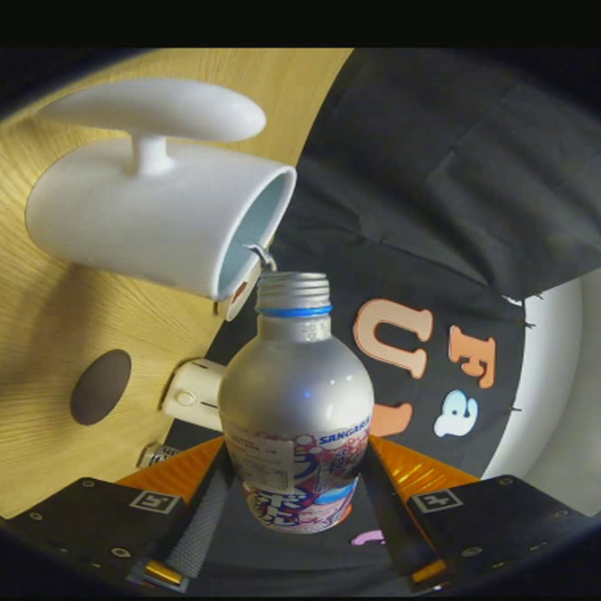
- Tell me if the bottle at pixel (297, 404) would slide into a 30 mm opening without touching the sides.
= no
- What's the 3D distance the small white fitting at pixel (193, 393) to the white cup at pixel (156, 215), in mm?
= 480
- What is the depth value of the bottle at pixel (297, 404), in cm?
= 9.3
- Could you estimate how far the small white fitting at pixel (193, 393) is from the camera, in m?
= 0.509
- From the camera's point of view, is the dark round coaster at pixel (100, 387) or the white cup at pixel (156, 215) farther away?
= dark round coaster
